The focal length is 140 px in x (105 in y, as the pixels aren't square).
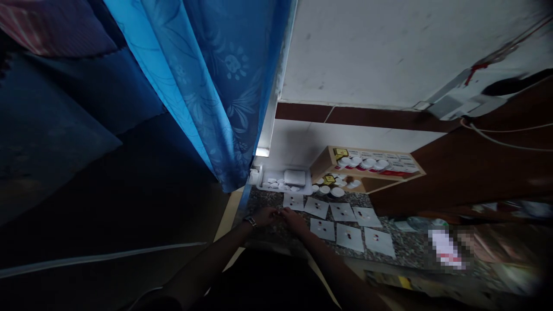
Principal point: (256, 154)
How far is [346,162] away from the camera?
19.77 inches

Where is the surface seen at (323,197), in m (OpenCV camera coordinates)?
(0.331, 0.287, 0.680)

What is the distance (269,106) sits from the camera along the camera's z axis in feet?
1.69

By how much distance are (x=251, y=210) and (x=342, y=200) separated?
1.492ft

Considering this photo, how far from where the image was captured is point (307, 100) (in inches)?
15.54

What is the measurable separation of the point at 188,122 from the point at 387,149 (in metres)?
0.73

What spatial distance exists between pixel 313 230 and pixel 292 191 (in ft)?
0.71

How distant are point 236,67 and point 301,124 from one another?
314 mm

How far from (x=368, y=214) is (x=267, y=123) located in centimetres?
72.2

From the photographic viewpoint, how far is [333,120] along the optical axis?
0.44 meters

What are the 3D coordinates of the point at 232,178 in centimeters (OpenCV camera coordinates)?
(-14.8, 18.8, 80.5)

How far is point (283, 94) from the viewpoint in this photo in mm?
394

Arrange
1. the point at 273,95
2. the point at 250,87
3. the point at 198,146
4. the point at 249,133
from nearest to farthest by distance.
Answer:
1. the point at 250,87
2. the point at 249,133
3. the point at 273,95
4. the point at 198,146

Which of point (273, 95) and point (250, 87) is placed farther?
point (273, 95)

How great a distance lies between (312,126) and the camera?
472 mm

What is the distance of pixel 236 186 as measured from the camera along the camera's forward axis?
945 mm

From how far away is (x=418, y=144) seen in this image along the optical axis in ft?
1.56

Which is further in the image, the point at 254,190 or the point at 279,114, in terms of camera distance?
the point at 254,190

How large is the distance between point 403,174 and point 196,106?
2.474 feet

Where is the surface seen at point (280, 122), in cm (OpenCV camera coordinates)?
(8.2, -14.7, 48.1)

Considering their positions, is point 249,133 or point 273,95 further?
point 273,95

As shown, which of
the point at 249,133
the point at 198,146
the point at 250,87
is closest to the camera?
the point at 250,87

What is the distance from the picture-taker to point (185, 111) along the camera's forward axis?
0.41 metres
